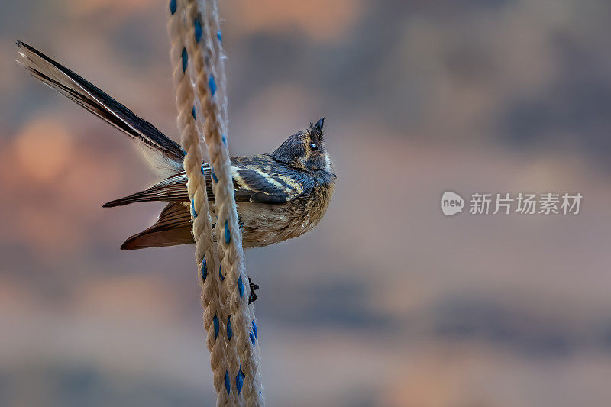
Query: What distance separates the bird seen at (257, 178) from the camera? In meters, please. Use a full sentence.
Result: The photo places the bird seen at (257, 178) at a depth of 0.320 m.
